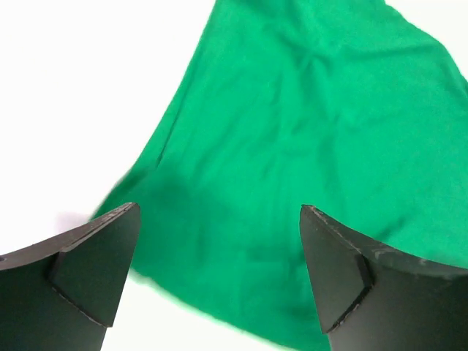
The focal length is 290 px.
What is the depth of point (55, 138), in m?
0.227
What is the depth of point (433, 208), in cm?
37.0
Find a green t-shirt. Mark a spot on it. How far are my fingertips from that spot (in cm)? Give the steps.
Where the fingertips would meet: at (218, 210), depth ≈ 14.9 cm
Green t-shirt: at (314, 146), depth ≈ 30.6 cm
Forward = object depth - fingertip depth = 30.6 - 14.9 = 15.7 cm
Right of the fingertips ≈ 9.7 cm
Down from the fingertips ≈ -5.0 cm
Distance = √(forward² + right² + down²) = √(15.7² + 9.7² + (-5.0)²) = 19.1 cm
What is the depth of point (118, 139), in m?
0.243
